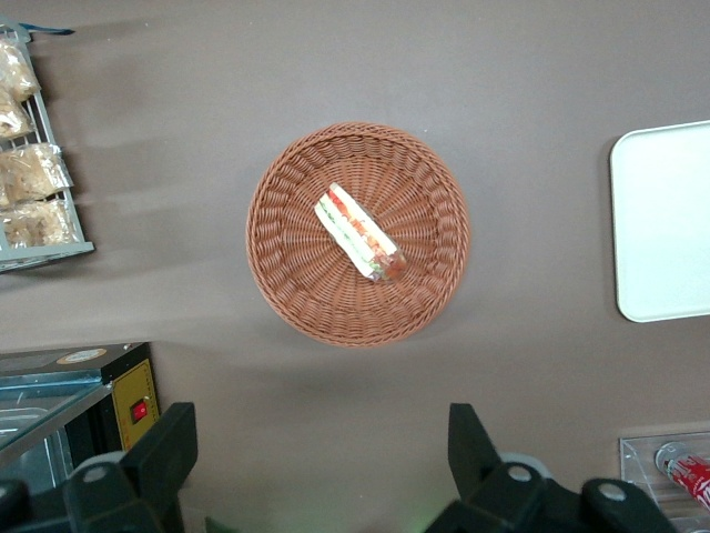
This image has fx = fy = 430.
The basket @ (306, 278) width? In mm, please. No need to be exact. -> 289 millimetres
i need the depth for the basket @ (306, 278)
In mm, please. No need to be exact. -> 616 millimetres
